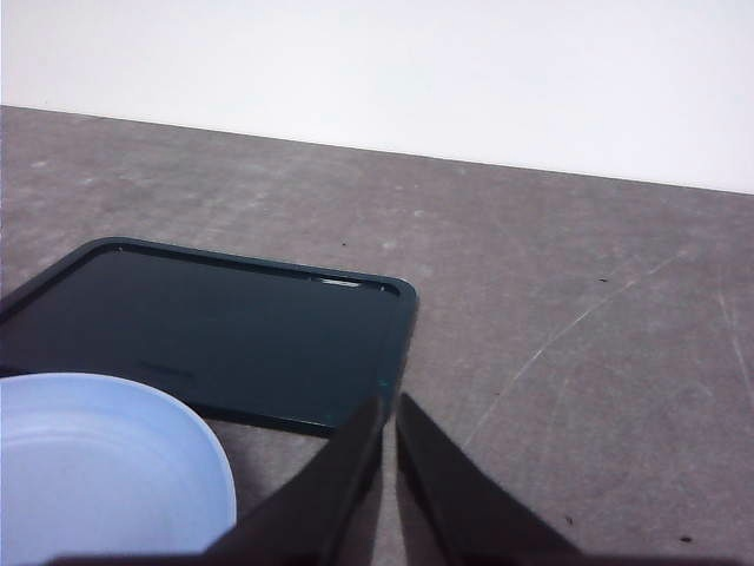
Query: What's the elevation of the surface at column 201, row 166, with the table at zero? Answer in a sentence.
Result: It's 0.0 centimetres up.
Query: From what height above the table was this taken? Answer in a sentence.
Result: It's 21.9 centimetres up.
